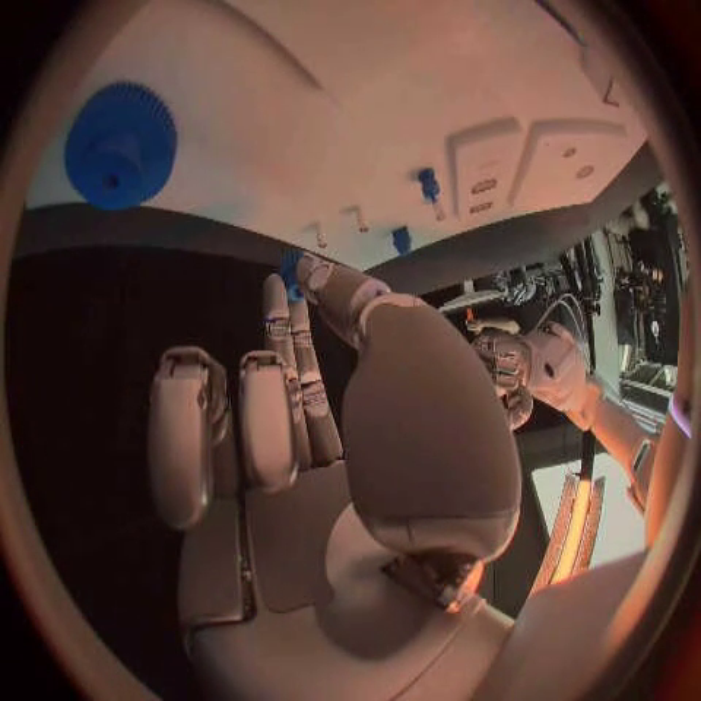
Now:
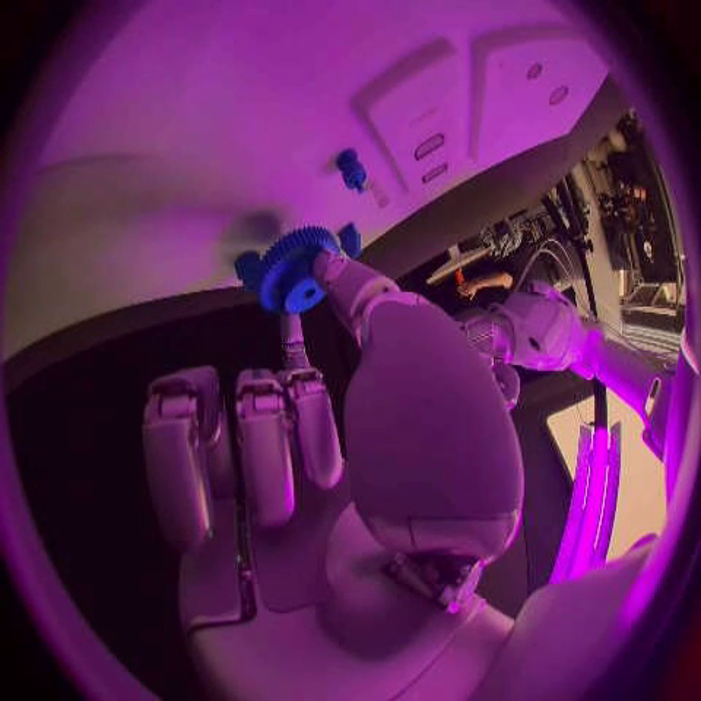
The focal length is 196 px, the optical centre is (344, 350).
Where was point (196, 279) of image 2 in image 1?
[274, 222]
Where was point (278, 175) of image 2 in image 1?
[380, 166]
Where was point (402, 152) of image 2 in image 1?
[464, 184]
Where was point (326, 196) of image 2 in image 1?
[401, 196]
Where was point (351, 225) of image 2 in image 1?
[405, 228]
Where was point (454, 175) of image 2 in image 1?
[495, 213]
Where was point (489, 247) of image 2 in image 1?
[503, 292]
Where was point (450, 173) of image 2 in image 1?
[492, 210]
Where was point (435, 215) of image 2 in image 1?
[468, 243]
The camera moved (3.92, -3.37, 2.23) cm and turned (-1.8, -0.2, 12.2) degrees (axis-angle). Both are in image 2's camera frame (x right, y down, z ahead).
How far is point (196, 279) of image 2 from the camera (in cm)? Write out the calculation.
Same point in image 1: (274, 222)
Lens distortion: too large to triangulate
Depth by eye ≈ 12.5 cm
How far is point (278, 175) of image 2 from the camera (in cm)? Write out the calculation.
Same point in image 1: (380, 166)
Lens distortion: too large to triangulate
Depth by eye ≈ 8.8 cm
